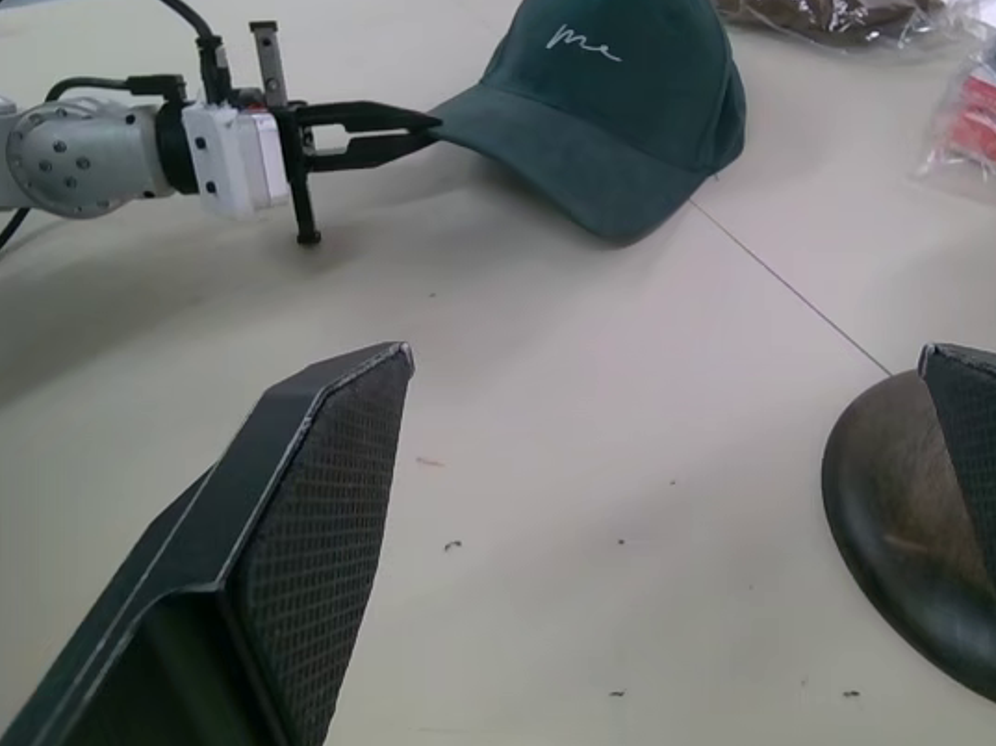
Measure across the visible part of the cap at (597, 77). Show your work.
Physical size ≈ 16.0 cm
Endpoints: (517, 13), (714, 171)
Apparent size = √((714 - 517)² + (171 - 13)²) = 253 px
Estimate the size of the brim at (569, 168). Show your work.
Physical size ≈ 15.2 cm
Endpoints: (436, 109), (672, 214)
Apparent size = √((672 - 436)² + (214 - 109)²) = 258 px
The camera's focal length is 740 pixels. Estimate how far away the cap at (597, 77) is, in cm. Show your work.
Distance = focal length · physical size / apparent size = 740 · 16.0 / 253 = 46.8 cm
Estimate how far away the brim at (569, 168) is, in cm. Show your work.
Distance = focal length · physical size / apparent size = 740 · 15.2 / 258 = 43.6 cm
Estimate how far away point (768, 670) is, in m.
0.26
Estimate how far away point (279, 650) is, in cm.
6.2
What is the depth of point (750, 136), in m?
0.53
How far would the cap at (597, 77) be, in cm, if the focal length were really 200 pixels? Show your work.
Distance = focal length · physical size / apparent size = 200 · 16.0 / 253 = 12.6 cm
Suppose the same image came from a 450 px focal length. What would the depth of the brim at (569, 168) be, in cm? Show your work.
Distance = focal length · physical size / apparent size = 450 · 15.2 / 258 = 26.5 cm
